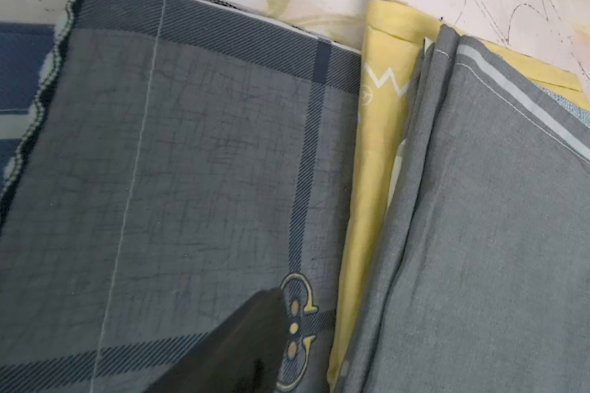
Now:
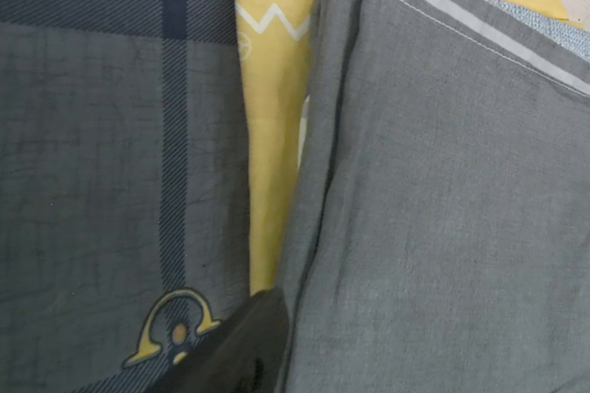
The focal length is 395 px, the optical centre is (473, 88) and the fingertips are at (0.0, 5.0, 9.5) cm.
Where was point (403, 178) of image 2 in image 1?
[464, 216]
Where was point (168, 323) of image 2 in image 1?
[290, 297]
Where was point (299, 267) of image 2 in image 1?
[390, 269]
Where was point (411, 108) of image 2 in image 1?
[474, 161]
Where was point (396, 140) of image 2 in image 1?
[463, 184]
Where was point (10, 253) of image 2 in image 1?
[210, 216]
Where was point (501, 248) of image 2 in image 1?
[530, 294]
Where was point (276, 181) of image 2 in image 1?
[374, 201]
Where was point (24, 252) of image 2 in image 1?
[218, 217]
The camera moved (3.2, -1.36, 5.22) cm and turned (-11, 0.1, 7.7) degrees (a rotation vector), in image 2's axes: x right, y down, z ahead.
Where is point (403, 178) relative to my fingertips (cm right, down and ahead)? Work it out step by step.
Same point in image 1: (464, 216)
Lens distortion: small
Without the rotation = (464, 216) rotated by (11, -0.1, -7.7) degrees = (475, 136)
Shift in x = 475 - 403 = 72 px
Pixels from centre = 475 - 473 = 2 px
Depth = (focal length * move right - pixels from centre * move ahead) / shift = (395 * 3.2 - 2 * 5.22) / 72 = (1264 - 10.44) / 72 = 1253.56 / 72 = 17.4 cm
Right of the camera: about -3.1 cm
Down from the camera: about 3.7 cm
From the fingertips = (right, down, depth) - fingertips = (-3.1, 3.7, 17.4) - (0.0, 5.0, 9.5) = (-3.1, -1.3, 7.9) cm
If I closed now, would that point be between the fingertips? no
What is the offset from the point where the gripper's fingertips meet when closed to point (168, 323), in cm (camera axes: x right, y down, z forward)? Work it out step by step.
Same point in image 1: (290, 297)
Lens distortion: small
Without the rotation = (290, 297) rotated by (11, -0.1, -7.7) degrees = (327, 228)
Shift in x = 327 - 168 = 159 px
Pixels from centre = 327 - 473 = -146 px
Depth = (focal length * move right - pixels from centre * move ahead) / shift = (395 * 3.2 - (-146) * 5.22) / 159 = (1264 - (-762.12)) / 159 = 2026.12 / 159 = 12.7 cm
Right of the camera: about -9.9 cm
Down from the camera: about 7.1 cm
From the fingertips = (right, down, depth) - fingertips = (-9.9, 7.1, 12.7) - (0.0, 5.0, 9.5) = (-9.9, 2.1, 3.2) cm
If I closed now, would that point be between the fingertips? no
